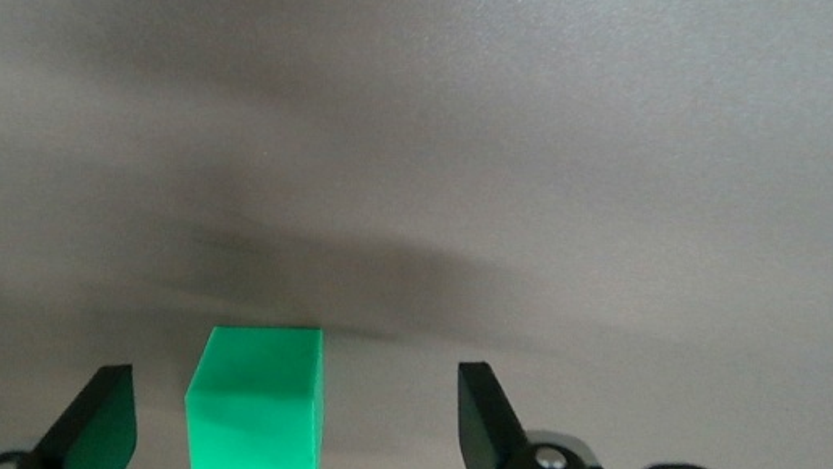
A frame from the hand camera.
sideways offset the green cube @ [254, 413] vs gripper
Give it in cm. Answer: 1.1 left
